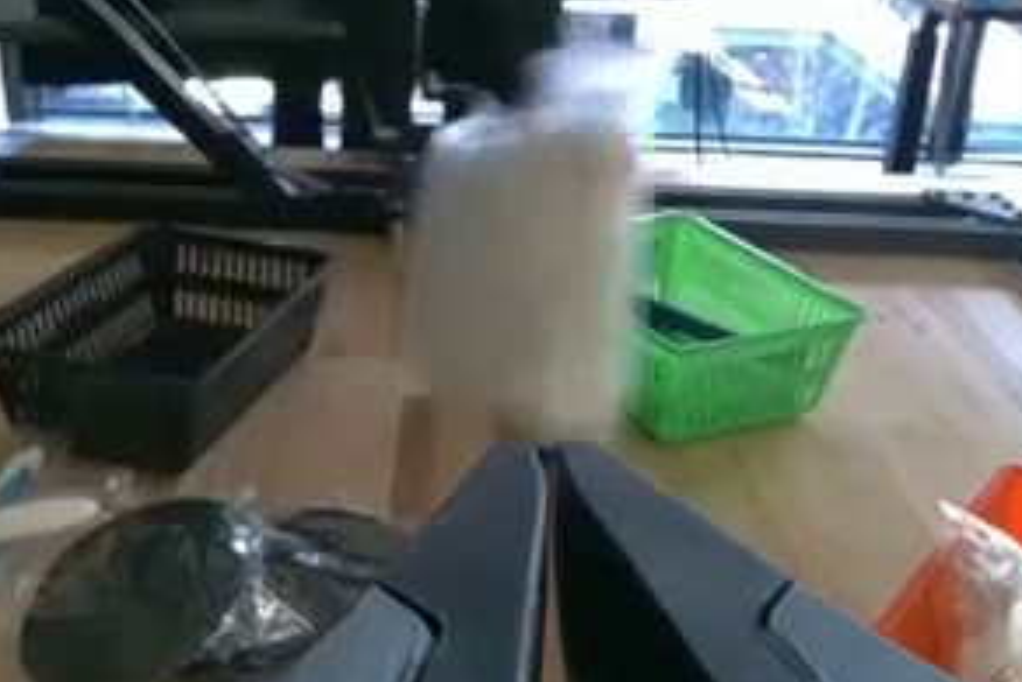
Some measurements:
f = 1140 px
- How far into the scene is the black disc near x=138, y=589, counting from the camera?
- 37.9 cm
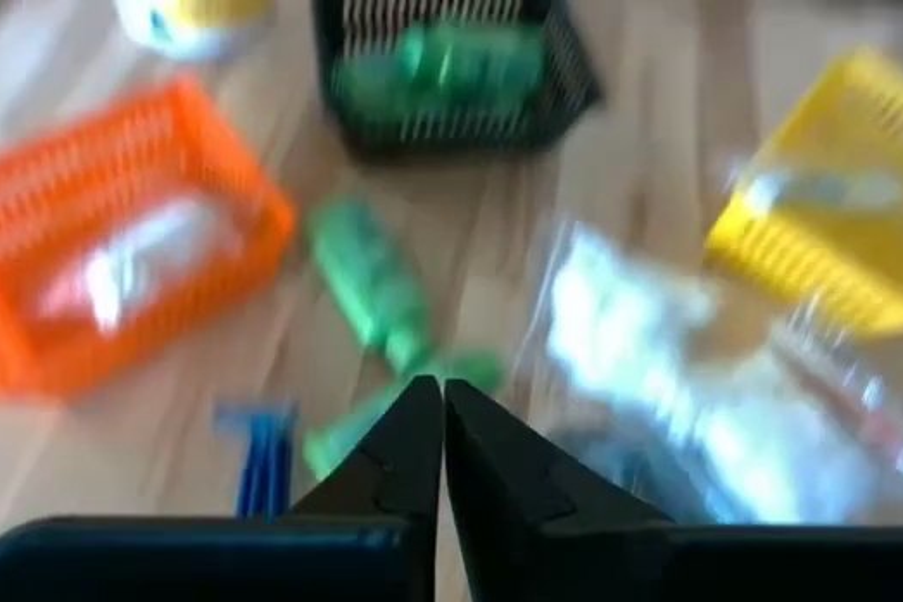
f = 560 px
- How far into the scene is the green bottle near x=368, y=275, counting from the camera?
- 27.9 cm
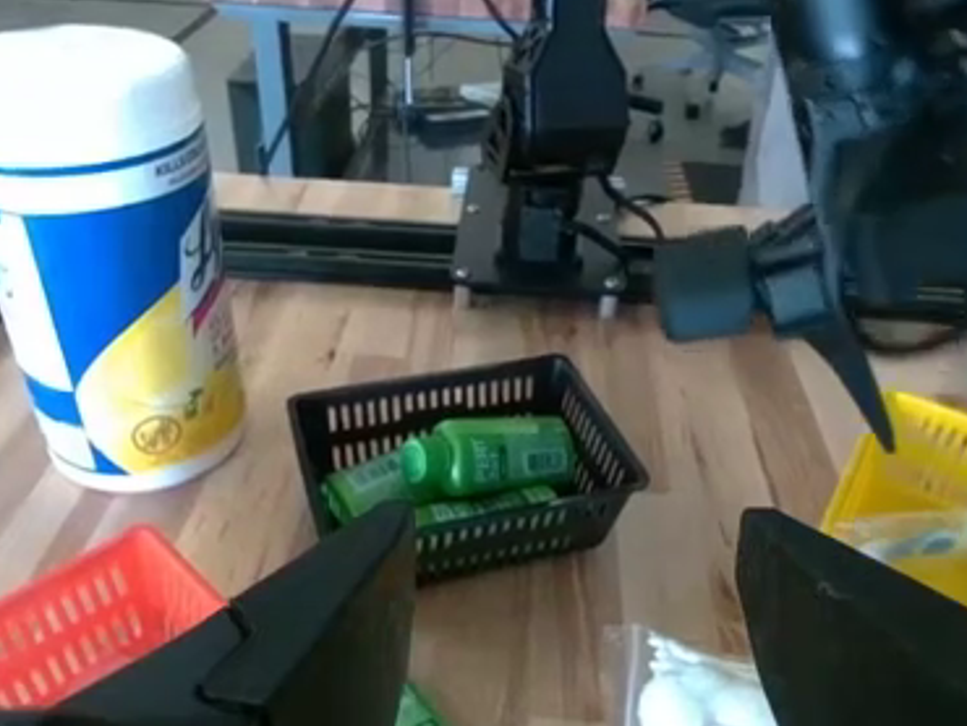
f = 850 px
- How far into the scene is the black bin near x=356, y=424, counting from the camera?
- 44.8 cm
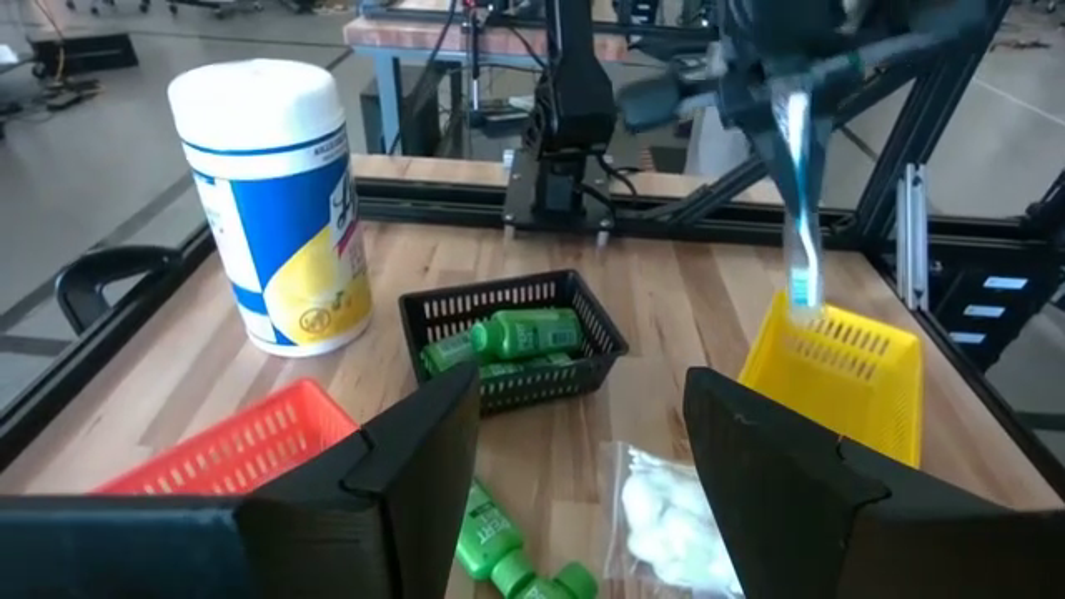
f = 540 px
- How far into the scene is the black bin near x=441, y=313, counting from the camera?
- 44.8 cm
